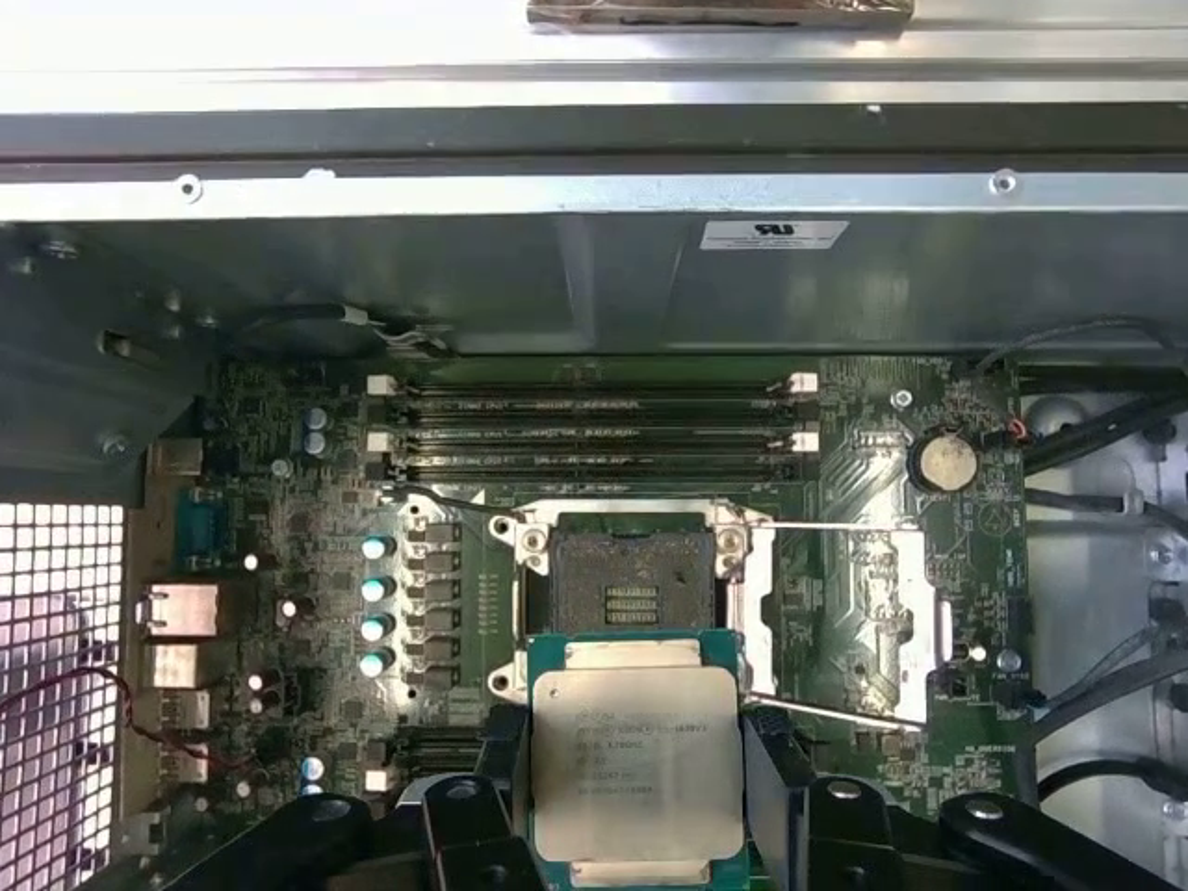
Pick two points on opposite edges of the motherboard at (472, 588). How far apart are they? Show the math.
Actual span ≈ 30.2 cm
Edge pixels: (148, 594), (1025, 580)
Span in pixels = √((1025 - 148)² + (594 - 580)²) = 877 px
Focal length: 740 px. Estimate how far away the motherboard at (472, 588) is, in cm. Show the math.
Distance from the camera = focal length · actual span / span in pixels = 740 · 30.2 / 877 = 25.5 cm
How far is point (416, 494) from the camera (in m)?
0.268
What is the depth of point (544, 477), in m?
0.268
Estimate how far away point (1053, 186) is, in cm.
12.2
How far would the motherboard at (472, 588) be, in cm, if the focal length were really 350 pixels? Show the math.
Distance from the camera = focal length · actual span / span in pixels = 350 · 30.2 / 877 = 12.1 cm
